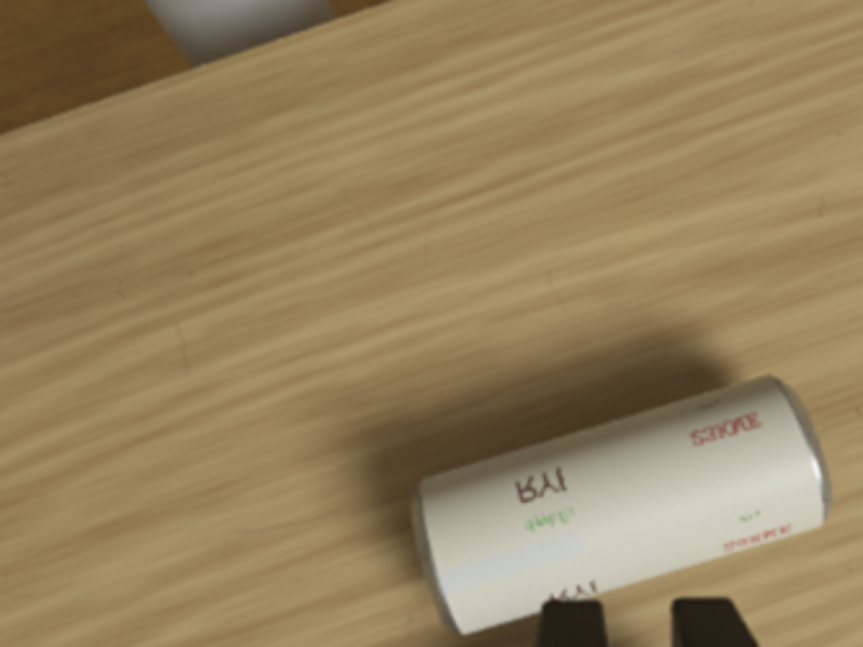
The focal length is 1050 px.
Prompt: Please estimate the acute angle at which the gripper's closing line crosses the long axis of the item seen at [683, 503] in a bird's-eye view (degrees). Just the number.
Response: 15

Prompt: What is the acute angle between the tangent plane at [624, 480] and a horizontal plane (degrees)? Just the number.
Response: 5

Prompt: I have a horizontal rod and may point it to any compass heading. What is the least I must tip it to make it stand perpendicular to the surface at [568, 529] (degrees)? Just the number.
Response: 74

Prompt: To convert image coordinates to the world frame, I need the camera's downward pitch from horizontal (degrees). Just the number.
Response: 69

